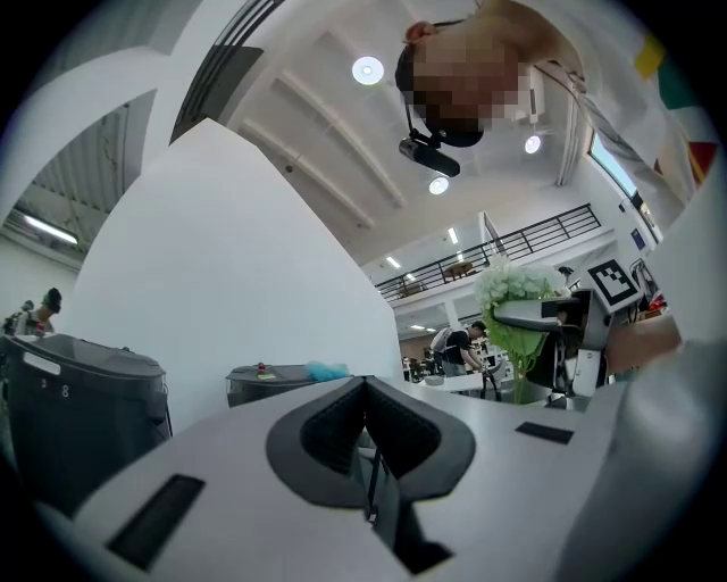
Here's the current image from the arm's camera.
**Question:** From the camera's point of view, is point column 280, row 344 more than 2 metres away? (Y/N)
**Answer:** N.

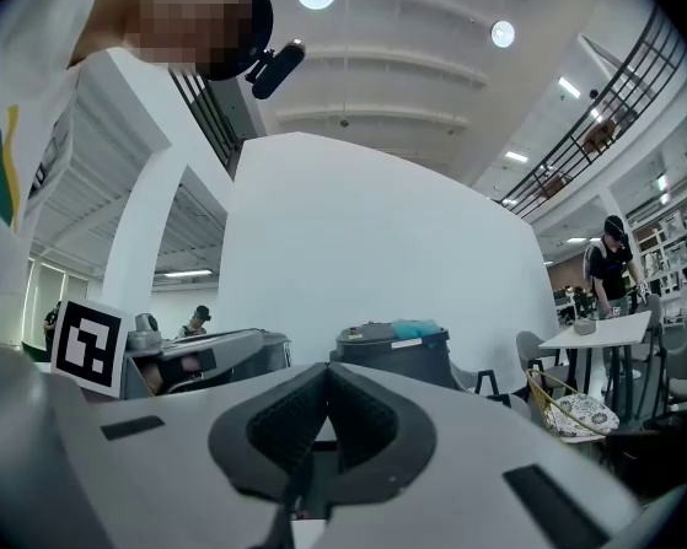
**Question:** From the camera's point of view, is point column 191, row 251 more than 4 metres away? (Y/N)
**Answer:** N.

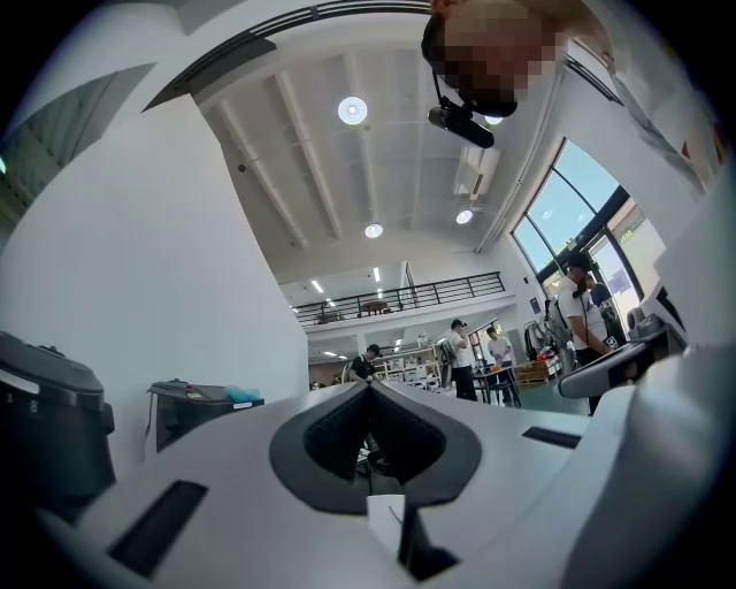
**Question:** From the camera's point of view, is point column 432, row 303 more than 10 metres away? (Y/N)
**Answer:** N.

